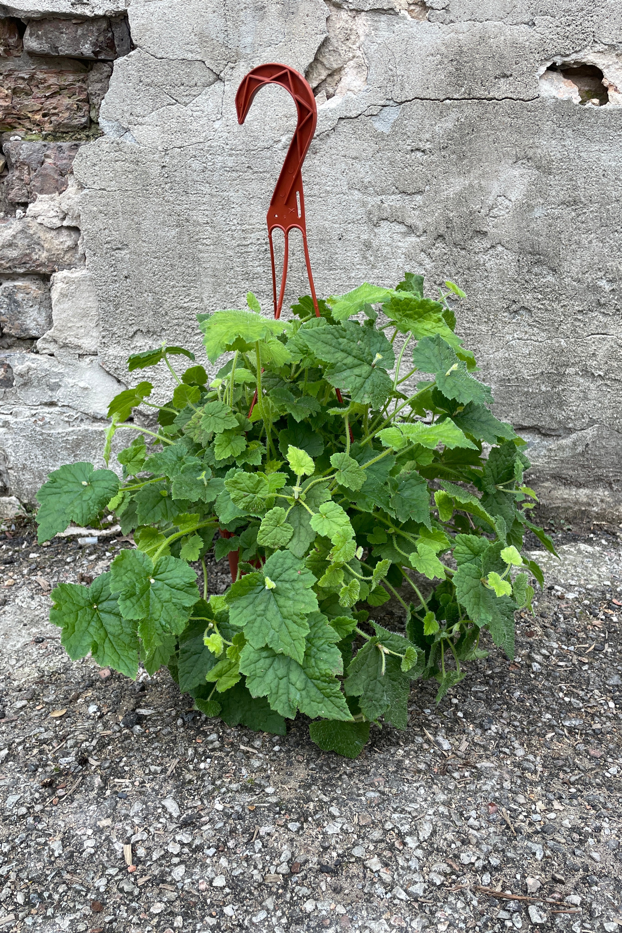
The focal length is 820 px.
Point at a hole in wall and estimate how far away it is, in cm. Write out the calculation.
Pixel: (575, 83)
Opposite edges: (540, 76), (608, 91)
Span in the image = sqrt((608 - 540)**2 + (91 - 76)**2) = 70 px
True span ~ 7.6 cm
Depth = focal length * true span / span in the image = 820 * 7.6 / 70 = 89.0 cm
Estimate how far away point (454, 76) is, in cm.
88.5
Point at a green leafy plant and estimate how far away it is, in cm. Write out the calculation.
Pixel: (307, 516)
Opposite edges: (68, 650), (490, 411)
Span in the image = sqrt((490 - 68)**2 + (650 - 411)**2) = 485 px
True span ~ 36.5 cm
Depth = focal length * true span / span in the image = 820 * 36.5 / 485 = 61.7 cm
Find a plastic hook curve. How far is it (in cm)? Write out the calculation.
Pixel: (291, 165)
Opposite edges: (276, 62), (280, 314)
Span in the image = sqrt((280 - 276)**2 + (314 - 62)**2) = 252 px
True span ~ 20.7 cm
Depth = focal length * true span / span in the image = 820 * 20.7 / 252 = 67.4 cm
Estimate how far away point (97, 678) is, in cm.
74.1
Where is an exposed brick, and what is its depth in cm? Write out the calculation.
Pixel: (74, 37)
Opposite edges: (24, 36), (124, 39)
Span in the image = sqrt((124 - 24)**2 + (39 - 36)**2) = 100 px
True span ~ 11.1 cm
Depth = focal length * true span / span in the image = 820 * 11.1 / 100 = 91.0 cm
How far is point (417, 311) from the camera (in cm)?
61.2
